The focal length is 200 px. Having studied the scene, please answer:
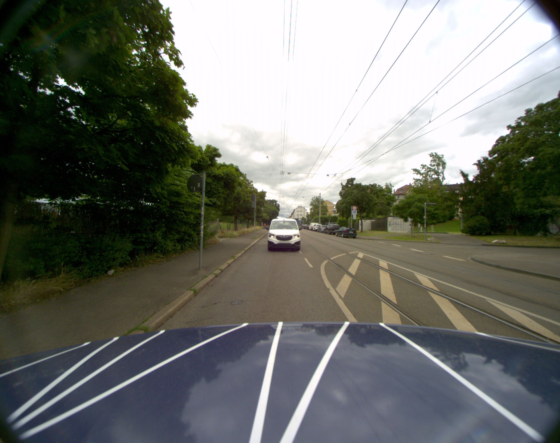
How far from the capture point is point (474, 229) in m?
22.2

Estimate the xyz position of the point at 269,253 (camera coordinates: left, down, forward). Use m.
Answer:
(0.62, 1.59, 10.61)

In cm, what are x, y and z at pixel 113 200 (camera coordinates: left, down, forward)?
(446, -61, 523)

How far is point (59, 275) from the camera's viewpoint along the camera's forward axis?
418cm

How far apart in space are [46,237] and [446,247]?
20.9 metres

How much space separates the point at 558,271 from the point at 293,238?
9.63m

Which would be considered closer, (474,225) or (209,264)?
(209,264)

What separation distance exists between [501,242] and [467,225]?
22.4 feet

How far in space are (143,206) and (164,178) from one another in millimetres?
1644

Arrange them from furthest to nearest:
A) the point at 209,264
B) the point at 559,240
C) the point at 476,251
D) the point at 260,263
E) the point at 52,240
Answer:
the point at 559,240 > the point at 476,251 > the point at 260,263 > the point at 209,264 > the point at 52,240

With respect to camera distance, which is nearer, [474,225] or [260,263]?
[260,263]

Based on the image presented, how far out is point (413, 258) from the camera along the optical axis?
983 cm

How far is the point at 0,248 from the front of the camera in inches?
127

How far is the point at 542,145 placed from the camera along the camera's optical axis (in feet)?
53.3

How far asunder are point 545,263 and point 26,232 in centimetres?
1659

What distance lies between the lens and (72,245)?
4.79 meters

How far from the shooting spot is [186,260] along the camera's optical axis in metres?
7.71

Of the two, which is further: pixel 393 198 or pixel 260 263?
pixel 393 198

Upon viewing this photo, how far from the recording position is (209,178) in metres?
9.60

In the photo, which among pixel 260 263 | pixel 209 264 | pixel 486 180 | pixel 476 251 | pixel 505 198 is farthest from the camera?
pixel 486 180

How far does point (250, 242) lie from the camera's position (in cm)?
1586

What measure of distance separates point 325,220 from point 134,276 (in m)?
52.9

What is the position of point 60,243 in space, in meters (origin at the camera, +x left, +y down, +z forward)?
(5.38, 0.48, 4.79)
